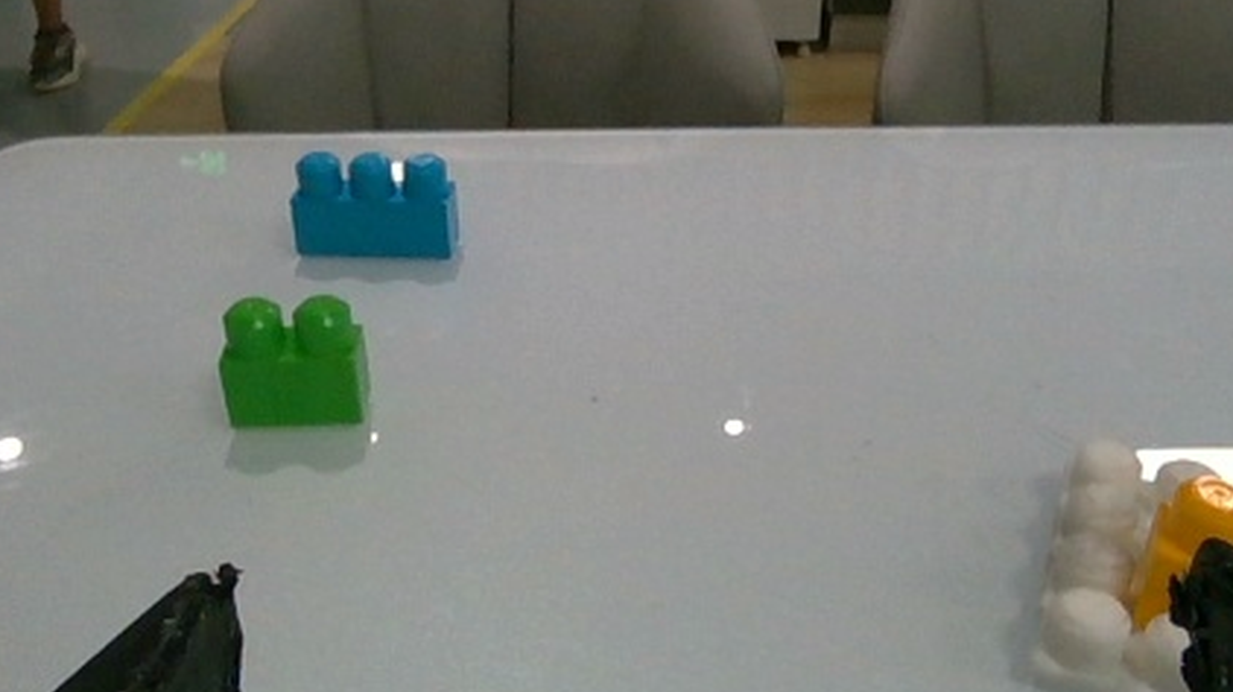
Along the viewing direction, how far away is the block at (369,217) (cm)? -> 69.2 cm
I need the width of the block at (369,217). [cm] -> 6.2 cm
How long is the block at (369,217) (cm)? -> 9.6 cm
